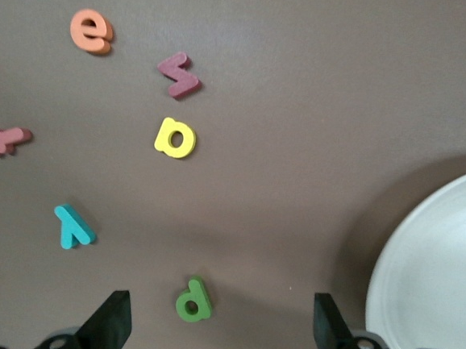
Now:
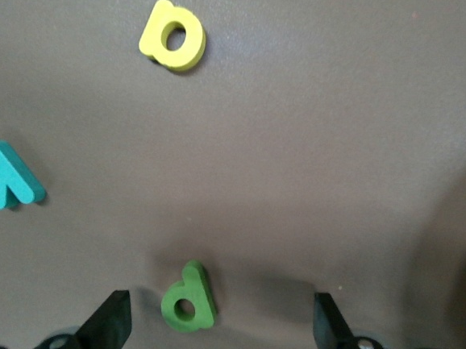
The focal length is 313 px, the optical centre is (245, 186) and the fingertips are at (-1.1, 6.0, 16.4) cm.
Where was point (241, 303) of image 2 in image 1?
[228, 302]
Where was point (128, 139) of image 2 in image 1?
[149, 199]
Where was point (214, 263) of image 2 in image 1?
[209, 277]
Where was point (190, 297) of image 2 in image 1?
[194, 299]
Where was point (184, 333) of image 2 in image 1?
[192, 322]
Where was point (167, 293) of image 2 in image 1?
[179, 297]
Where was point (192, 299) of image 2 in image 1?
[196, 300]
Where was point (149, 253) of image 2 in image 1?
[166, 272]
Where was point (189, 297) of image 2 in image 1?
[193, 299]
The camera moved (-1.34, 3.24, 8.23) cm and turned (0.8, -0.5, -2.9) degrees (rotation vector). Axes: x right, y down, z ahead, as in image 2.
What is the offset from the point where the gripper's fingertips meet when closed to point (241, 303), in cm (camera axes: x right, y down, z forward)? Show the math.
Match in image 1: (228, 302)
Lens distortion: small
Without the rotation = (228, 302) rotated by (-0.8, 0.5, 2.9) degrees = (225, 306)
Parallax in x = 225 - 241 = -16 px
Pixels from centre = 225 - 245 = -20 px
Depth = (focal length × move right - pixels from centre × move ahead) / parallax = (313 × (-1.34) - (-20) × 8.23) / (-16) = (-419.42 - (-164.6)) / (-16) = -254.82 / (-16) = 15.9 cm
Right of the camera = (x - centre x) × depth / focal length = (241 - 245) × 15.9 / 313 = -0.2 cm
Down from the camera = (y - centre y) × depth / focal length = (303 - 186) × 15.9 / 313 = 5.9 cm
Offset = (right, down, depth) - fingertips = (-0.2, 5.9, 15.9) - (-1.1, 6.0, 16.4) = (0.9, -0.1, -0.5) cm
Is that point where the fingertips would close? yes
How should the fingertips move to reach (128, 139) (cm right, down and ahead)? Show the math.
Match in image 1: (149, 199)
Lens distortion: small
Without the rotation = (149, 199) rotated by (-0.8, 0.5, 2.9) degrees = (151, 199)
Parallax in y = 199 - 139 = 60 px
Pixels from centre = 199 - 186 = 13 px
Depth = (focal length × move down - pixels from centre × move ahead) / parallax = (313 × 3.24 - 13 × 8.23) / 60 = (1014.12 - 106.99) / 60 = 907.13 / 60 = 15.1 cm
Right of the camera = (x - centre x) × depth / focal length = (128 - 245) × 15.1 / 313 = -5.6 cm
Down from the camera = (y - centre y) × depth / focal length = (139 - 186) × 15.1 / 313 = -2.3 cm
Offset = (right, down, depth) - fingertips = (-5.6, -2.3, 15.1) - (-1.1, 6.0, 16.4) = (-4.5, -8.3, -1.3) cm
Is that point where the fingertips would close? no
